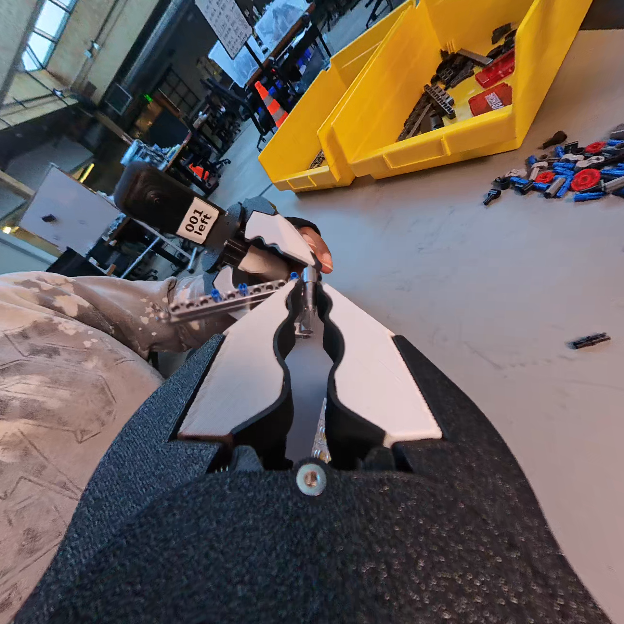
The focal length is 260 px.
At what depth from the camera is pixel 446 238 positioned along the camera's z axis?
27.0cm

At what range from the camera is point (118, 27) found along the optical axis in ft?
16.17

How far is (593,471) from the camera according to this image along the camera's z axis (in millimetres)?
137

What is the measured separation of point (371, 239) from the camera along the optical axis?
0.34 metres

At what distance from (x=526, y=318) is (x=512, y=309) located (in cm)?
1.1

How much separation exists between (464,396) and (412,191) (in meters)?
0.33

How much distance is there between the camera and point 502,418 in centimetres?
17.1

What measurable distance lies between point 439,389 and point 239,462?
2.24 inches

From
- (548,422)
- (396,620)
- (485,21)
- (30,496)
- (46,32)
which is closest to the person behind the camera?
(396,620)

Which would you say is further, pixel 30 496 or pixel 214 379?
pixel 30 496

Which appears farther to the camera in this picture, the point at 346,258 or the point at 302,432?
the point at 346,258

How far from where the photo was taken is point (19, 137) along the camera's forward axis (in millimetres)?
4648

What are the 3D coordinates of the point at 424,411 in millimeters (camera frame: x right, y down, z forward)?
(30, 26, 69)

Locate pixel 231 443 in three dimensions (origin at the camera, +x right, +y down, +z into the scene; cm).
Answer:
(-1.9, 3.2, 6.3)

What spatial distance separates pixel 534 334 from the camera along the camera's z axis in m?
0.18

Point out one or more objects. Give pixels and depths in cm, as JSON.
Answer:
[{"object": "sleeve", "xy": [146, 304], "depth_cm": 39.6}, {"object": "small grey connector", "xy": [309, 304], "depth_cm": 14.0}, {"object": "beam", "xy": [223, 300], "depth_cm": 16.2}]

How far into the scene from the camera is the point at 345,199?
43.9cm

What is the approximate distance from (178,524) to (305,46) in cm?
284.2
